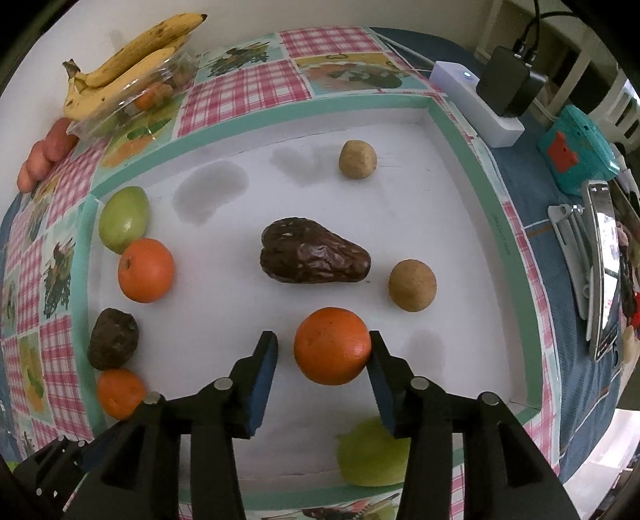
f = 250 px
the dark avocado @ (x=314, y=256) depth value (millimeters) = 111
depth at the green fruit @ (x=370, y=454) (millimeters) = 85
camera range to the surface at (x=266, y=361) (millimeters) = 96
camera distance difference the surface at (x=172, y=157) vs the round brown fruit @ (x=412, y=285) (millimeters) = 31
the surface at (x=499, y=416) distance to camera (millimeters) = 53
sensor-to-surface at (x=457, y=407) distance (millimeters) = 67
